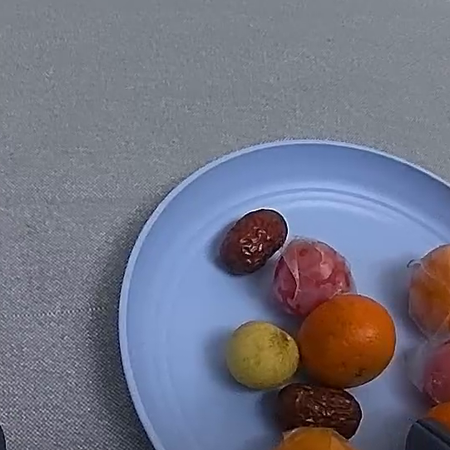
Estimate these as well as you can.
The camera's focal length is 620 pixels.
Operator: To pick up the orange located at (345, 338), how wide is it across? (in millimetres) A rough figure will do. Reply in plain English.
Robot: The width across the orange located at (345, 338) works out to 40 mm.
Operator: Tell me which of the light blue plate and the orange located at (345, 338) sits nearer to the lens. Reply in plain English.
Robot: Comparing how far the light blue plate and the orange located at (345, 338) are from the camera, the nearer is the orange.
